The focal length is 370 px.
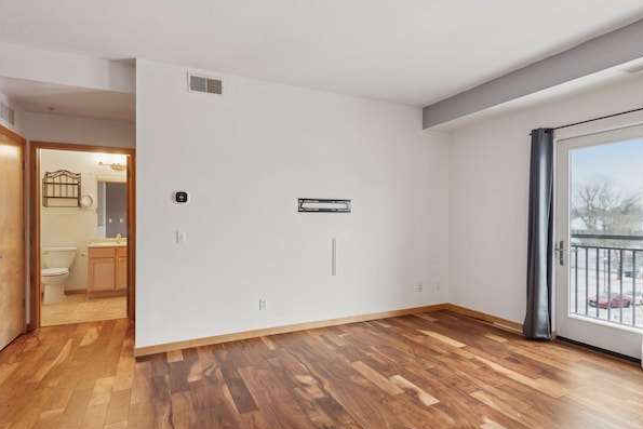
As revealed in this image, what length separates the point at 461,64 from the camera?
3556 millimetres

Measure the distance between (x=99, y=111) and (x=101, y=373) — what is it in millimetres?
2806

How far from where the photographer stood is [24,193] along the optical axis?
13.3 feet

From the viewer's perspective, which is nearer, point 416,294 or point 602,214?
point 602,214

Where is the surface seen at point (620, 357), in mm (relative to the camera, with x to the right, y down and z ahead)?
(2719, 1297, 3314)

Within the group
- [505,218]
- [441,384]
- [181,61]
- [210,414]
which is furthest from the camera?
[505,218]

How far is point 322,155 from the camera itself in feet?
14.2

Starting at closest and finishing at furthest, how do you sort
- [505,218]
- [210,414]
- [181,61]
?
[210,414] < [181,61] < [505,218]

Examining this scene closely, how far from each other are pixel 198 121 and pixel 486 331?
3900mm

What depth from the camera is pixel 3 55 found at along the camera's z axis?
3.09 m

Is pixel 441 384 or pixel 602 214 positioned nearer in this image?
pixel 441 384

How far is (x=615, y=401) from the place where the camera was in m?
2.54

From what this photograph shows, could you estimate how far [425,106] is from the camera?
494cm

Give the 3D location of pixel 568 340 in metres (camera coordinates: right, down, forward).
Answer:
(2.56, 1.31, 3.77)

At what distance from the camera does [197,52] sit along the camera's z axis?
3308 mm

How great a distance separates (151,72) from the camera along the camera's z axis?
3468 mm

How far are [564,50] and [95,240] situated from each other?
22.5 feet

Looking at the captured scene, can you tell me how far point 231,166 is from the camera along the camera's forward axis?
383 centimetres

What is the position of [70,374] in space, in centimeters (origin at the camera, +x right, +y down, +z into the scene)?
(-207, 132, 297)

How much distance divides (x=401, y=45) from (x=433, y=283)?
320cm

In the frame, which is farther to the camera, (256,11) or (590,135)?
(590,135)

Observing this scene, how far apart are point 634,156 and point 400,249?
2537 millimetres

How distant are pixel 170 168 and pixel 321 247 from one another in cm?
186
